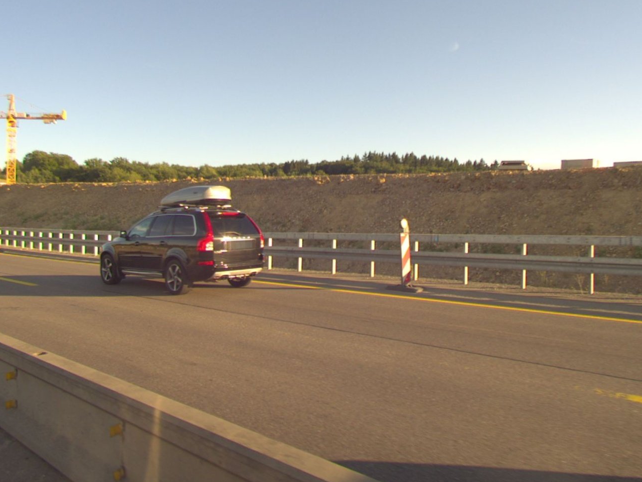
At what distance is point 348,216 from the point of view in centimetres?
2324

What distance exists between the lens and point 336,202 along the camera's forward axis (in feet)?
81.8

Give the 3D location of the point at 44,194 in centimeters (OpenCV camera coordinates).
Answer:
(-2856, -468, 5104)

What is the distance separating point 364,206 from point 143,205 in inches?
780

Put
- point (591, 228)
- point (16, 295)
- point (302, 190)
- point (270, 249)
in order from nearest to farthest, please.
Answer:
point (270, 249)
point (16, 295)
point (591, 228)
point (302, 190)

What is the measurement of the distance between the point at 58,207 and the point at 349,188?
32.3m

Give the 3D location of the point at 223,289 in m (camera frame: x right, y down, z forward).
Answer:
(-1.75, 0.85, 9.05)

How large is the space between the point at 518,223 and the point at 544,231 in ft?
3.88

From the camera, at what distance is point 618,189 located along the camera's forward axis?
55.8 feet

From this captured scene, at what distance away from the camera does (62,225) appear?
129 feet

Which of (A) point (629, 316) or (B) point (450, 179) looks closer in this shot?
(A) point (629, 316)

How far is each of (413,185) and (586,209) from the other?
793 cm

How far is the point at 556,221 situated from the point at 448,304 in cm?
977

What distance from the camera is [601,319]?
25.0 ft

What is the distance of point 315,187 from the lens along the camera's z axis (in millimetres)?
27041

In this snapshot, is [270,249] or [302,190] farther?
[302,190]

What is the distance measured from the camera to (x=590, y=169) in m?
20.1

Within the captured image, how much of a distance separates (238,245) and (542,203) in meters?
13.4

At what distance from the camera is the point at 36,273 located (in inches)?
628

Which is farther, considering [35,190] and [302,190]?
[35,190]

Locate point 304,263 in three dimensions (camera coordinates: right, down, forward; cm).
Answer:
(-32, 41, 963)

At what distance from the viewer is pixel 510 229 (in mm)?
17788

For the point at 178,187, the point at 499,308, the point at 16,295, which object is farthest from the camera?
the point at 178,187
